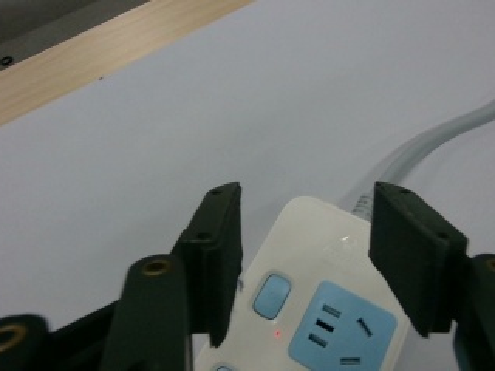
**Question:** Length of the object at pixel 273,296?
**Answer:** Roughly 0.7 in

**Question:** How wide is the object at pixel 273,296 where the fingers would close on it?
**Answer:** Roughly 0.4 in

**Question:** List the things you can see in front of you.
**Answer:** Power strip, grey cable, white surface, wooden edging, black gripper fingers

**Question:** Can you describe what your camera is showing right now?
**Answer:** My two black gripper fingers are on either side of a white power strip with a blue socket panel, blue switches and a small lit red light. A grey cable runs from the strip across a plain white surface. A strip of light wood edging crosses the upper left corner.

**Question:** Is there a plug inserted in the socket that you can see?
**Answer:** No, it's empty.

